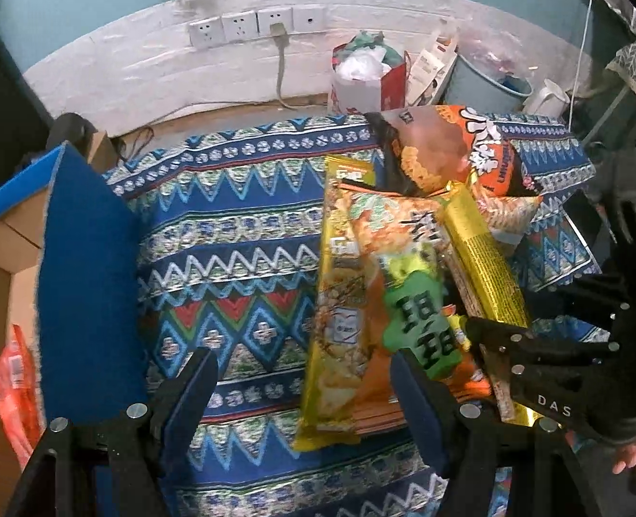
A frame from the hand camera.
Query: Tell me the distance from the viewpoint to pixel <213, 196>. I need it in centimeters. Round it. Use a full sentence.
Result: From where the picture was taken, pixel <213, 196> is about 23 centimeters away.
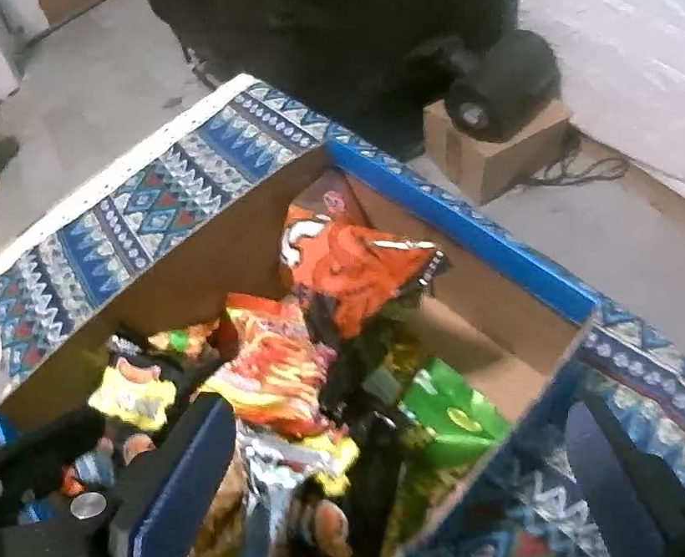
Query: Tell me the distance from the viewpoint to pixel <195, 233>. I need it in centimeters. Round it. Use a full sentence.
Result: From where the picture was taken, pixel <195, 233> is about 33 centimeters away.
